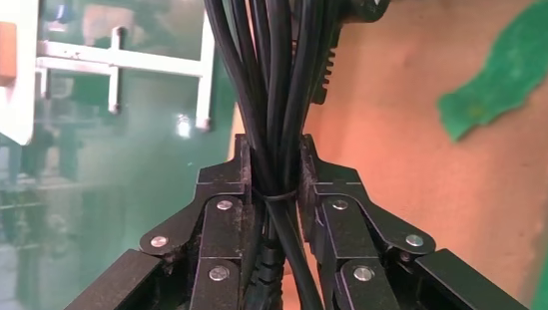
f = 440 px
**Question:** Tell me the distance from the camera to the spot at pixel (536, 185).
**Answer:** The distance from the camera to the spot at pixel (536, 185) is 24.9cm.

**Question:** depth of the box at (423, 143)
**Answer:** Measured from the camera, the box at (423, 143) is 29.6cm away.

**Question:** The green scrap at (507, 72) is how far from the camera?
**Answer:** The distance between the lens and the green scrap at (507, 72) is 25.8cm.

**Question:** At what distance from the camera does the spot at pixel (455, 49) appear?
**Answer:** In camera coordinates, the spot at pixel (455, 49) has a depth of 27.8cm.

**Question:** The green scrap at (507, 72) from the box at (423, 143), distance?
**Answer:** The segment joining the green scrap at (507, 72) and the box at (423, 143) has a length of 6.6cm.

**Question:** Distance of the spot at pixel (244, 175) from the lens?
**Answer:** The camera is separated from the spot at pixel (244, 175) by 13.9cm.

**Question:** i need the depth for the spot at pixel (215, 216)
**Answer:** The estimated depth of the spot at pixel (215, 216) from the camera is 11.5cm.

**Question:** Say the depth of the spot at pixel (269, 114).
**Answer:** The depth of the spot at pixel (269, 114) is 14.3cm.

